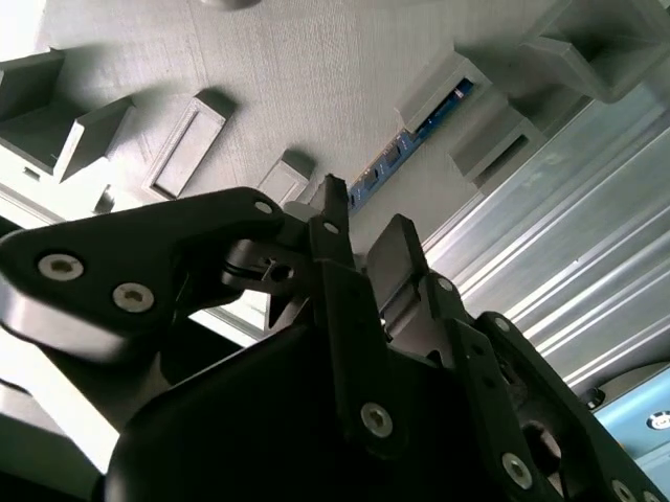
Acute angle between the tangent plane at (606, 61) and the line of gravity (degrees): 6
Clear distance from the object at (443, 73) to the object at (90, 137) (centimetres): 12.4
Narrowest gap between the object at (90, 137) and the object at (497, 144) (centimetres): 15.4
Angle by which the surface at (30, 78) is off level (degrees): 88
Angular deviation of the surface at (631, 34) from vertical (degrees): 12
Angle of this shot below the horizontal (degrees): 57
